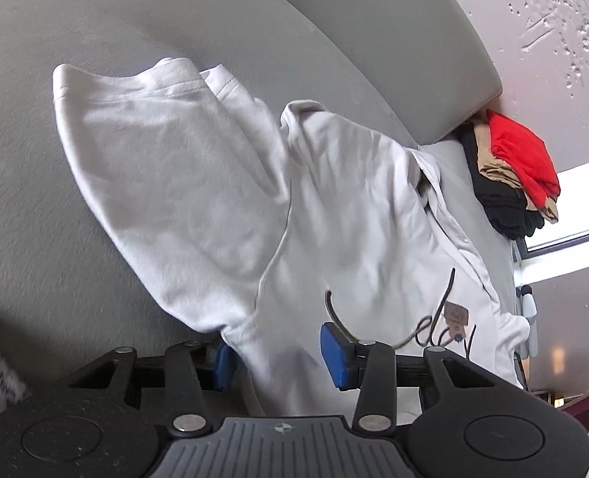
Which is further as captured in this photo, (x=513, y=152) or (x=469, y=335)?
(x=513, y=152)

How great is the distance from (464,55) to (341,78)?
0.970ft

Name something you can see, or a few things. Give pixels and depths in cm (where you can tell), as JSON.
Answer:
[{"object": "grey sofa", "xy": [47, 167], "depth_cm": 11.7}, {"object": "white shirt", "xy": [324, 218]}]

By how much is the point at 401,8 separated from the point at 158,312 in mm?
586

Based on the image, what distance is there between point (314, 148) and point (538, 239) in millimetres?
1256

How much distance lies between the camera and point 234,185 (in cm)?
17.6

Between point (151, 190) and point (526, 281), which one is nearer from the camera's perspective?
point (151, 190)

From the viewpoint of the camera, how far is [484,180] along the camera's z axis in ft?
1.752

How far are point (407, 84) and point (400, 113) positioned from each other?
6.1cm

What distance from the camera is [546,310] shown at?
112.5 cm

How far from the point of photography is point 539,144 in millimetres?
545

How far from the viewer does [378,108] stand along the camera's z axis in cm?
47.7

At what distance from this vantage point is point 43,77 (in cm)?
12.7

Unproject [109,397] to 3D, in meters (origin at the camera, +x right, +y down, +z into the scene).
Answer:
(-0.044, 0.037, 0.059)

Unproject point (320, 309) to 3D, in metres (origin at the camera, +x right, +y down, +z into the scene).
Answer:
(0.019, 0.049, 0.219)

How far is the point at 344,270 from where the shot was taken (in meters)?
0.258

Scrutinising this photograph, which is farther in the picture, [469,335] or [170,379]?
[469,335]

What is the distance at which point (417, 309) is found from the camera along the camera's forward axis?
33.8cm
